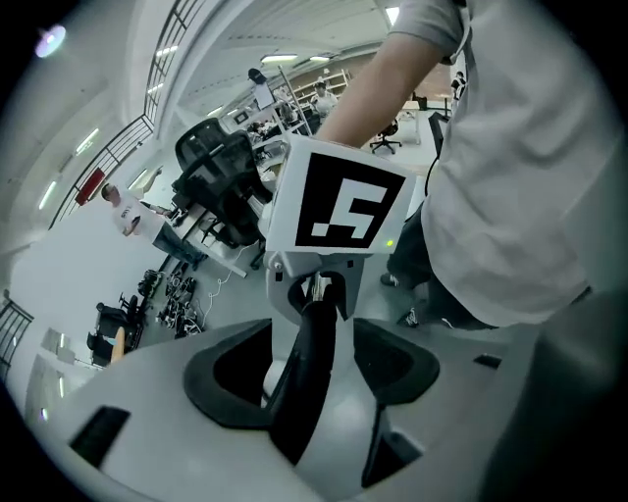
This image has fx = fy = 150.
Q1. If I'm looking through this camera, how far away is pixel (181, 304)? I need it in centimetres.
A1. About 157.5 centimetres

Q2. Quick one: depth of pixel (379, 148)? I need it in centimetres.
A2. About 260.7 centimetres

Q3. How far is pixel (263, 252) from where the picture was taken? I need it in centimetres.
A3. About 145.0 centimetres

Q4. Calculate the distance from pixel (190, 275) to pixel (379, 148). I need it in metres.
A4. About 4.278 metres

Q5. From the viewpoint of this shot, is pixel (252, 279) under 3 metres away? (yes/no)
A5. Yes

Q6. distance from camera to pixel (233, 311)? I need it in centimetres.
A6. About 133.3 centimetres

